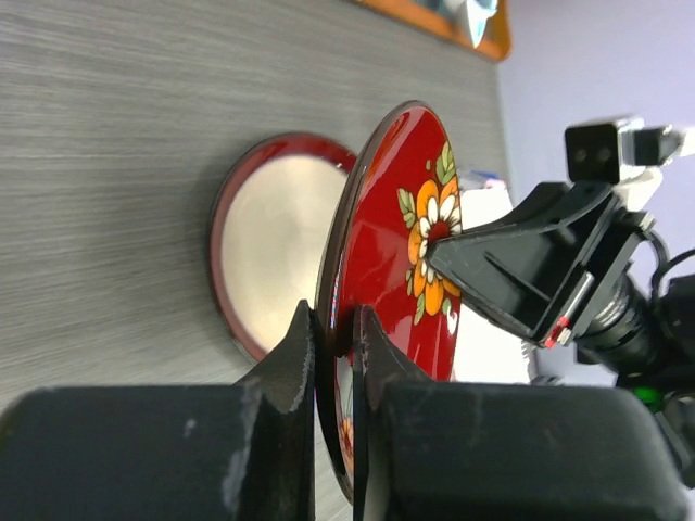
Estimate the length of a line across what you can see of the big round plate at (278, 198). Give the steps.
Physical span ≈ 16.3 cm
Edges: (238, 338), (300, 133)
Span in pixels = sqrt((300 - 238)^2 + (338 - 133)^2) = 214 px
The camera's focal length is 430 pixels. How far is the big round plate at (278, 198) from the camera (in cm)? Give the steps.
Depth = focal length * physical span / span in pixels = 430 * 16.3 / 214 = 32.8 cm
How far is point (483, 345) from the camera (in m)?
0.508
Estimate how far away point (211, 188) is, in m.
0.301
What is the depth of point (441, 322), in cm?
23.3
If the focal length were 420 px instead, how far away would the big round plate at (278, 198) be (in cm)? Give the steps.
Depth = focal length * physical span / span in pixels = 420 * 16.3 / 214 = 32.0 cm
